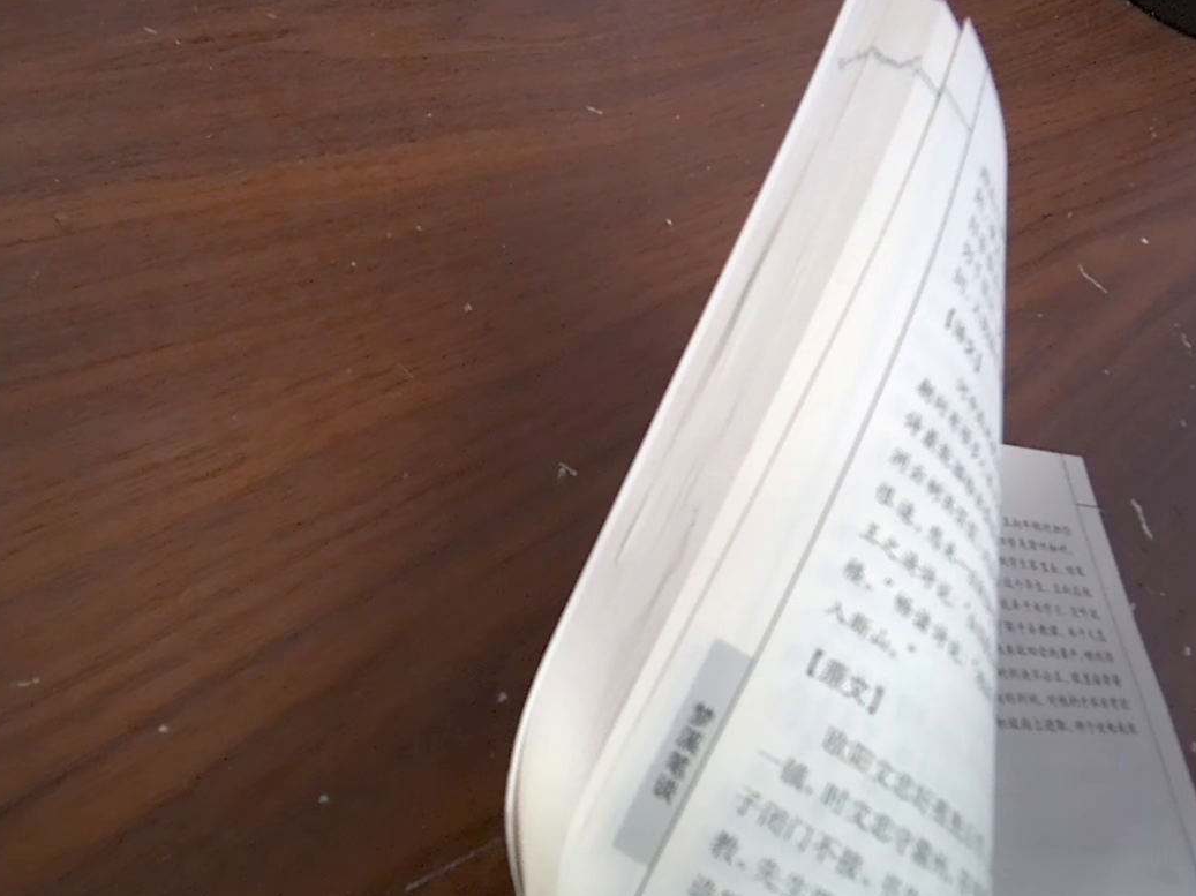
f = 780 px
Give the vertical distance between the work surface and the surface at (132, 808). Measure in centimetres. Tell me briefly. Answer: Measured up from the work surface, the surface at (132, 808) is at 0.0 centimetres.
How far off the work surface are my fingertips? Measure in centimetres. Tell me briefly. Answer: The fingertips are 5.4 centimetres off the work surface.
